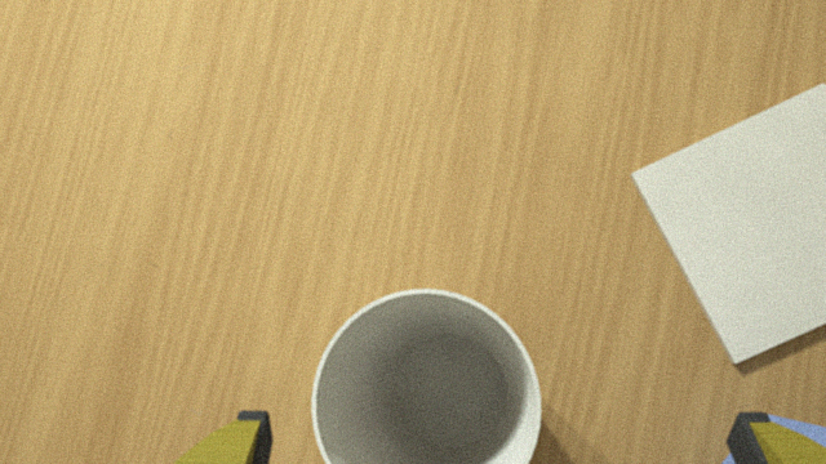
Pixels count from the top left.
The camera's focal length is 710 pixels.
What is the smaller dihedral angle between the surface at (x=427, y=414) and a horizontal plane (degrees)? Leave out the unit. 0
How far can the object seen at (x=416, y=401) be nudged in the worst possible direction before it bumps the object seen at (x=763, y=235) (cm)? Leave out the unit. 7.1
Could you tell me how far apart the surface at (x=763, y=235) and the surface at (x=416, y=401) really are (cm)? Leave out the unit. 13.4
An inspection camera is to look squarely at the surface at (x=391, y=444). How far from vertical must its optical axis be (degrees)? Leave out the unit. 83
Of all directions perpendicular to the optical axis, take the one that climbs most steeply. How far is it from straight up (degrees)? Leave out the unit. 77
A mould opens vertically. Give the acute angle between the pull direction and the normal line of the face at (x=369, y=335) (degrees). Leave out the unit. 84
